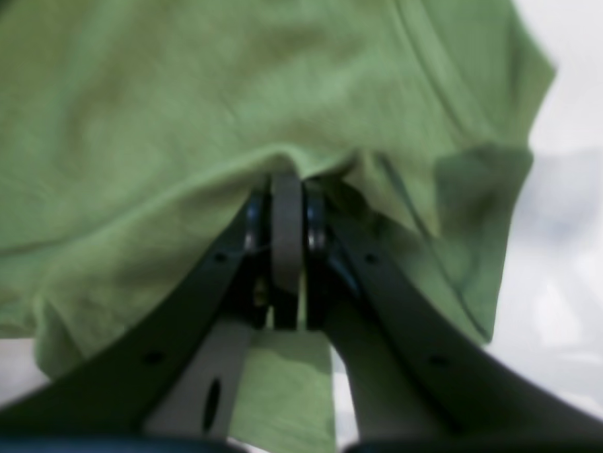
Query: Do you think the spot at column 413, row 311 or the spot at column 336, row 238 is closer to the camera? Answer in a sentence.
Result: The closer one is the spot at column 413, row 311.
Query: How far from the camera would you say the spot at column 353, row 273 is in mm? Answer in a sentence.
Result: I'd estimate 79 millimetres.
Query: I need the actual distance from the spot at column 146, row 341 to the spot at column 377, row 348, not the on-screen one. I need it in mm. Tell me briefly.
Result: Around 42 millimetres, point to point.
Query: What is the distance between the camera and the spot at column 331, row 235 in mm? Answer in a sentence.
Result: The spot at column 331, row 235 sits about 92 millimetres away.
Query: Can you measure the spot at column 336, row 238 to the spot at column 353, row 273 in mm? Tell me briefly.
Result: Just about 13 millimetres.
